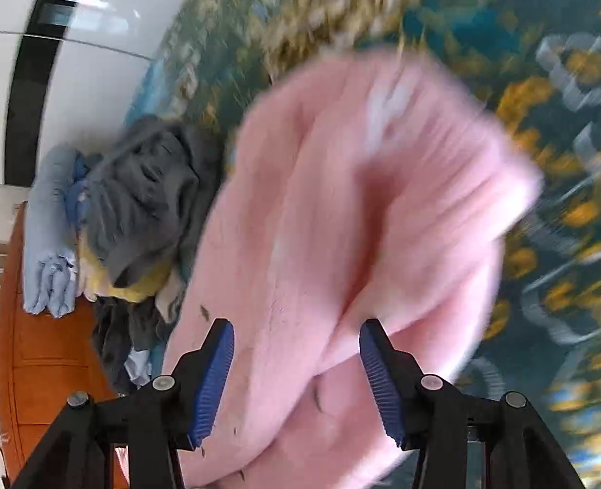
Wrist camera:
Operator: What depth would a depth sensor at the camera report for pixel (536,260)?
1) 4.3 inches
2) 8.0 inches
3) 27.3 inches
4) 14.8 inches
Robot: 1)
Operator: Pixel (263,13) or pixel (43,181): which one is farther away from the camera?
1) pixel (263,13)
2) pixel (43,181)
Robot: 2)
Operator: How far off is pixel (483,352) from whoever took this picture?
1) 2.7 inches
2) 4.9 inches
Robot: 2)
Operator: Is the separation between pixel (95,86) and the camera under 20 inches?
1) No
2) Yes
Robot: 1)
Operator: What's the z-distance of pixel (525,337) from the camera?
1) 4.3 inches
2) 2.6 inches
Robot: 1)
